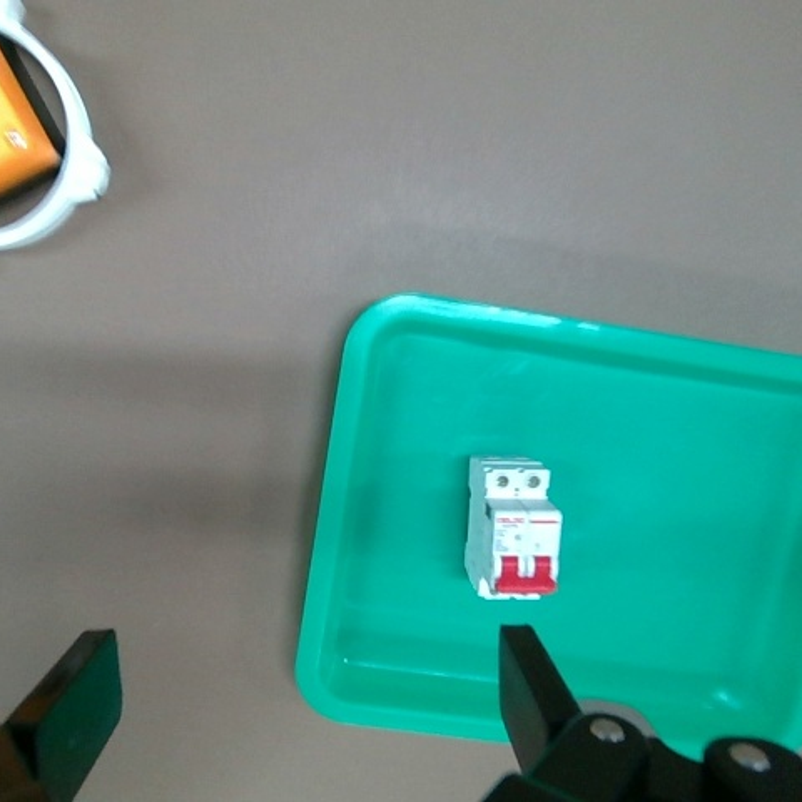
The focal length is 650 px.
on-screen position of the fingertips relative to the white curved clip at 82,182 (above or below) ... below
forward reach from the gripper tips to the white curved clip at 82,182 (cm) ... 21
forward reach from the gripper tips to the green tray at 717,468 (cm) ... 24
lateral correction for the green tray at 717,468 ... right
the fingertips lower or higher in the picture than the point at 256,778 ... higher
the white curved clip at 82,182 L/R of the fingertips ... left
